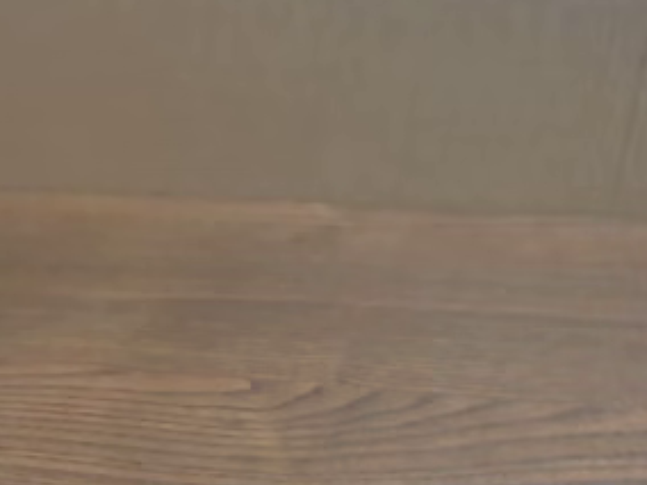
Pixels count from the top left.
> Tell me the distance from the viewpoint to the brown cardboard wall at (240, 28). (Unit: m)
0.572m
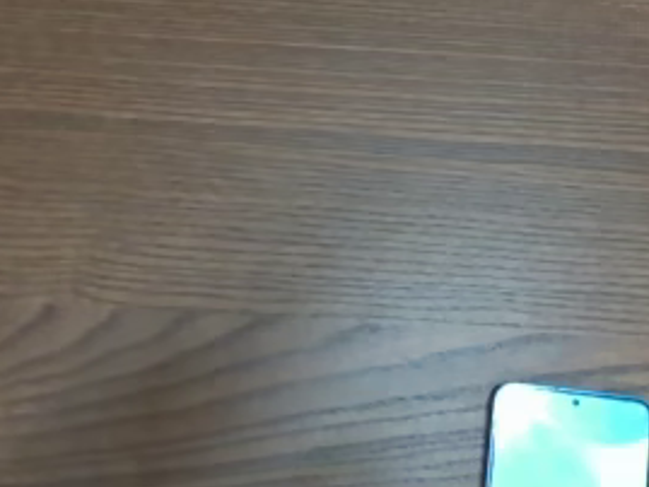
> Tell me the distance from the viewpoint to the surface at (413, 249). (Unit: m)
0.369m
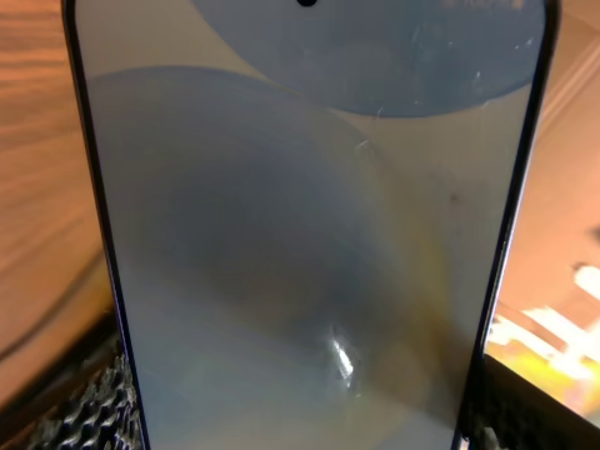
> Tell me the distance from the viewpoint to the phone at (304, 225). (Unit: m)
0.073m
